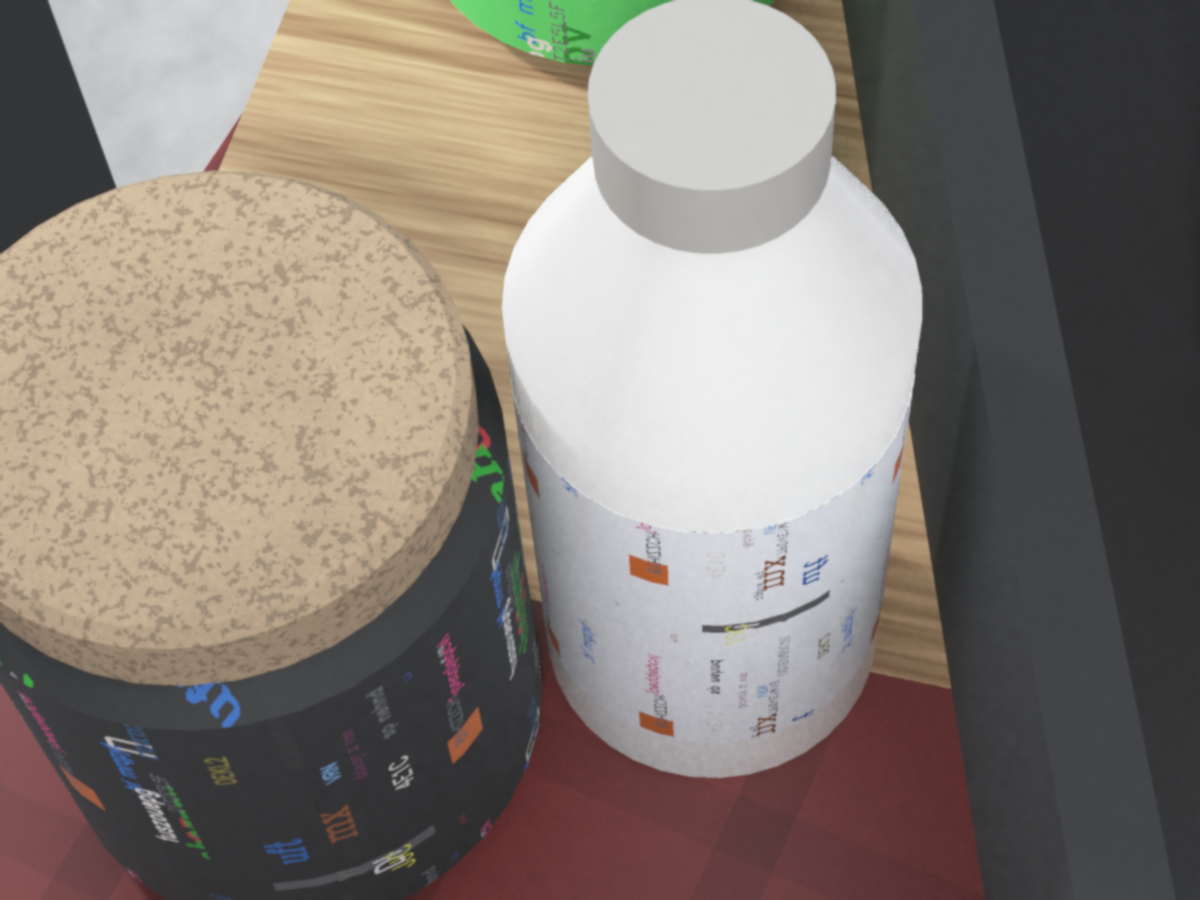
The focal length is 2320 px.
Depth to the jar at [259, 542], please. Measure in millimetres. Digits only.
298
Find the distance between the surface at [647, 827] and the camera. Measure in millimetres. Digits only.
388
How far away from the viewer does the surface at [22, 599] sit in millimetres? Digits only.
295
Estimate how far from the lens the bottle at [712, 396] is. Measure in millimetres. Digits only.
298
Depth of the surface at [234, 838] from the viewer in millimetres? Digits only.
341
